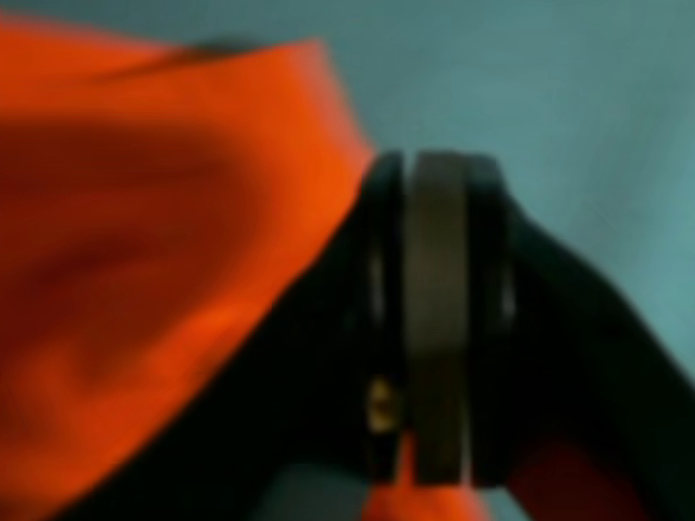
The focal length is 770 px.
- nearest pick (the spot at (415, 242), the spot at (569, 41)): The spot at (415, 242)
- the spot at (620, 478) distance from lens: 6.4 cm
- the spot at (505, 53) observed depth: 16.6 cm
- viewer distance to the spot at (664, 413): 6.7 cm
- straight-line distance the spot at (49, 212) to the spot at (569, 41): 11.6 cm
- distance from camera to the spot at (49, 212): 16.6 cm
- the spot at (585, 10) z-depth: 16.5 cm
